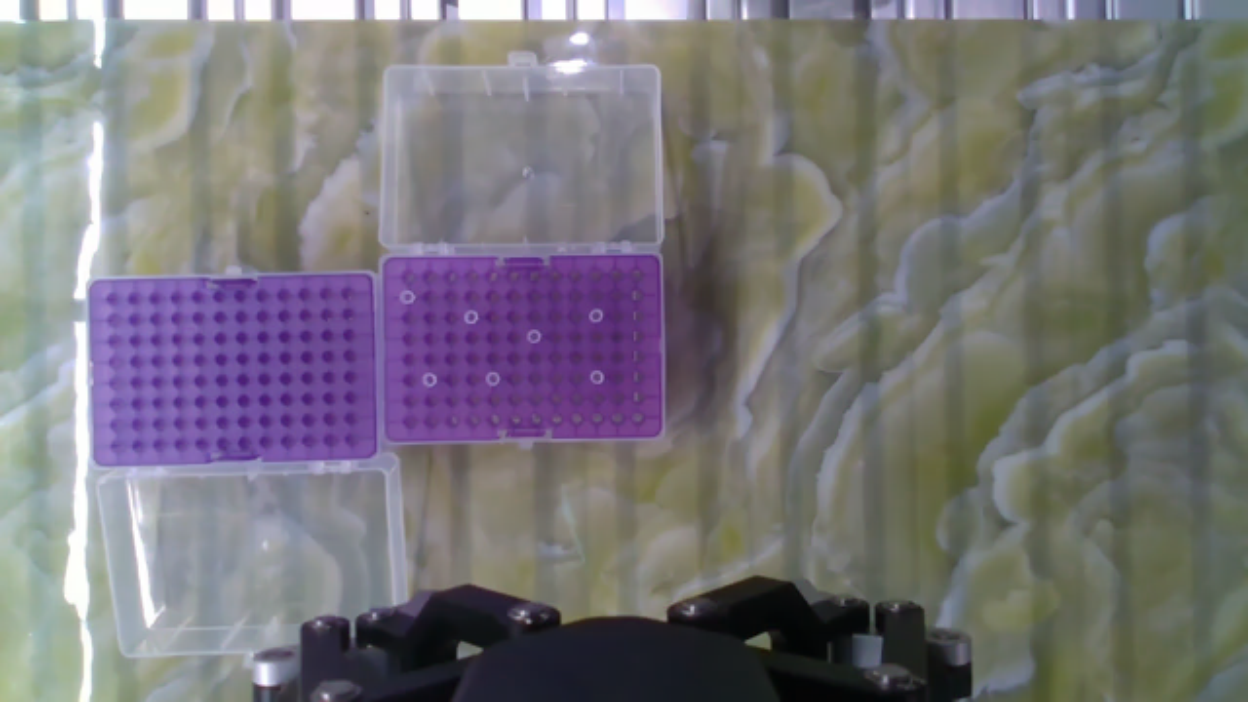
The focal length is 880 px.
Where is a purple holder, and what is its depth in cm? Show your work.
Pixel: (521, 350)
Endpoints: (382, 349), (661, 347)
Apparent span = sqrt((661 - 382)**2 + (349 - 347)**2) = 279 px
Actual span ~ 11.9 cm
Distance from the camera = focal length * actual span / apparent span = 880 * 11.9 / 279 = 37.5 cm
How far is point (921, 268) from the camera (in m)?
0.43
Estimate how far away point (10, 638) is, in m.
0.42
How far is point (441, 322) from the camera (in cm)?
37.8
